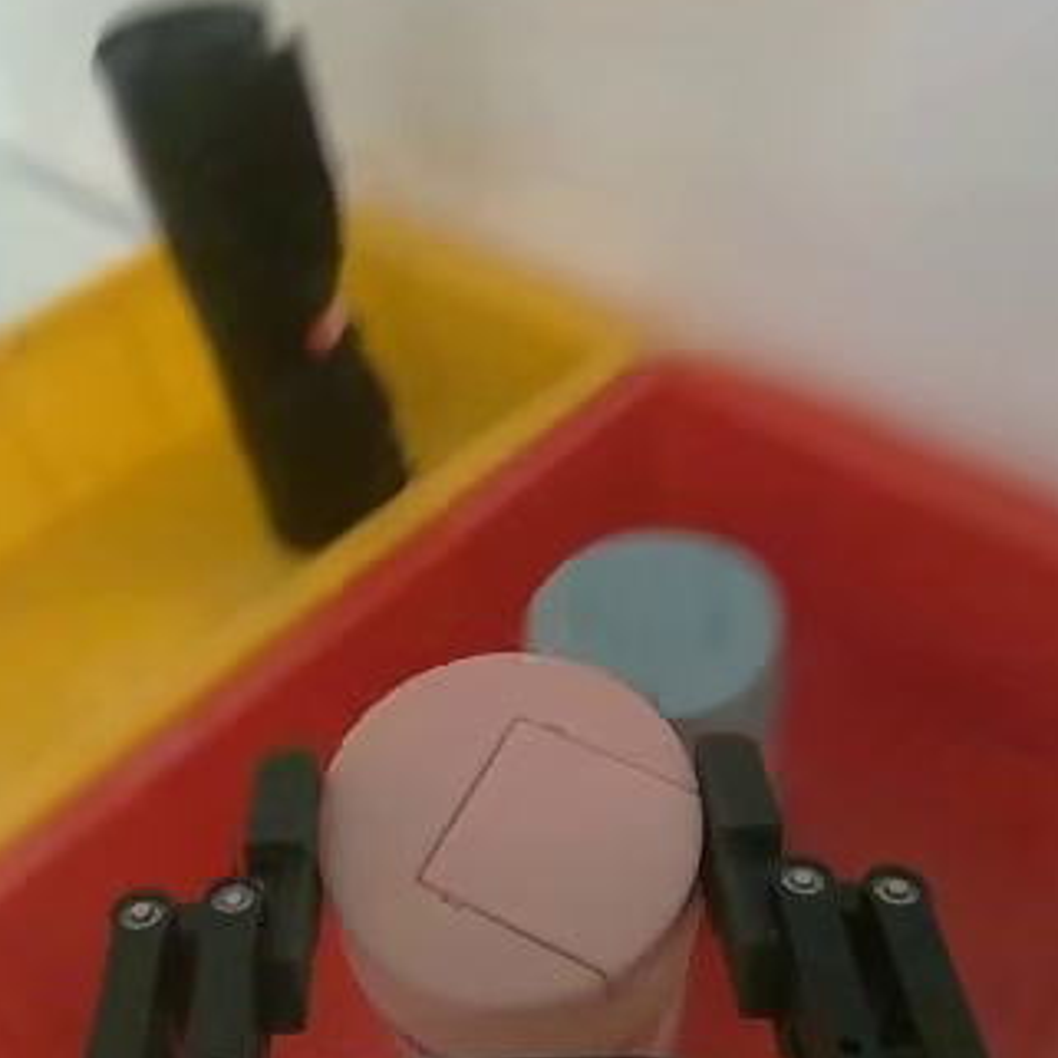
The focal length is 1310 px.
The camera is 28.0 centimetres above the table.
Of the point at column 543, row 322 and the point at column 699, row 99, the point at column 699, row 99 is higher.
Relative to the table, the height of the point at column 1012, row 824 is 0.0 centimetres.
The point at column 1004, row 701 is 1.9 centimetres above the table.
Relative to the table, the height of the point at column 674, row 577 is 8.5 centimetres.
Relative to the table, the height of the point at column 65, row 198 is 0.0 centimetres.
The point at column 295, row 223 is 11.9 centimetres above the table.
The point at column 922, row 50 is 15.1 centimetres above the table.
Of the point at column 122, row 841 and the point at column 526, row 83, the point at column 526, row 83 is higher.
